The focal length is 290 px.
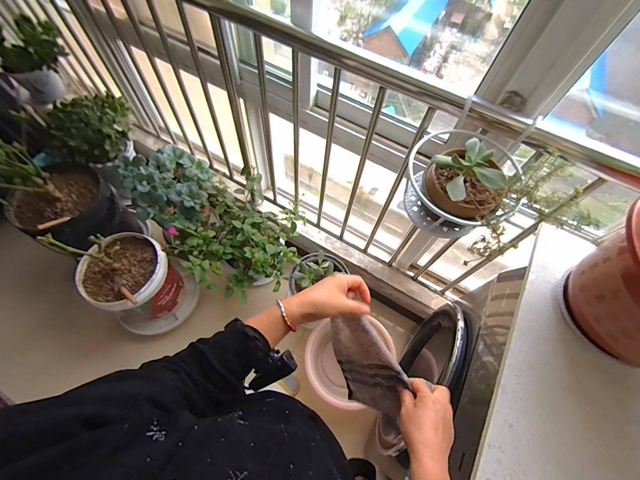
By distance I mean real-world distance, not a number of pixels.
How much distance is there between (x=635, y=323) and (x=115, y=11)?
1602mm

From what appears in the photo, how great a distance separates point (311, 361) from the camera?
48.99 inches

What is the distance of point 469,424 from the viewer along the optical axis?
1.965 ft

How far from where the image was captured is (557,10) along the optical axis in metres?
0.481

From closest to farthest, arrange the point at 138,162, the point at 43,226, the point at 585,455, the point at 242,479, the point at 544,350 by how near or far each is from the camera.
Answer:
the point at 242,479, the point at 585,455, the point at 544,350, the point at 43,226, the point at 138,162

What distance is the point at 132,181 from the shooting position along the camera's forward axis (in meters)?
1.171

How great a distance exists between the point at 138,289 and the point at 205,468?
104.9 cm

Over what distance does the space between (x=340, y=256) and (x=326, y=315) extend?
0.908 metres

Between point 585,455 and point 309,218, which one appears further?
point 309,218

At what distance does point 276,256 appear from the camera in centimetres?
123.8

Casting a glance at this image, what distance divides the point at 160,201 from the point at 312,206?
63.6 centimetres

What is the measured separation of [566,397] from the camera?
0.515 metres

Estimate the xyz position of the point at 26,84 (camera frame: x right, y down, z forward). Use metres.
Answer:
(-1.279, -0.677, 1.248)

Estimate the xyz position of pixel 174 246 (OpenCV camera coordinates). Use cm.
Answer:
(-55.5, 2.7, 108.9)

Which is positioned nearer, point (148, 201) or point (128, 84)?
point (148, 201)

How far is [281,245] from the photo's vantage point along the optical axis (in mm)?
1329

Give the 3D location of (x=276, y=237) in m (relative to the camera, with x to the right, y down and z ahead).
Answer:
(-0.191, -0.009, 1.268)

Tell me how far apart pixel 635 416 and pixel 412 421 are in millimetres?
436

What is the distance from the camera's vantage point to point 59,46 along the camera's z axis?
121.9cm

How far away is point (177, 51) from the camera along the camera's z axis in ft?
3.213

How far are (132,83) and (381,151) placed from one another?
116.1 cm

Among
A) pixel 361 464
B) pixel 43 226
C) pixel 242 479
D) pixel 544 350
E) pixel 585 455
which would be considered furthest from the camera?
pixel 43 226

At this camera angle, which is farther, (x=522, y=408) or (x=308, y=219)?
(x=308, y=219)
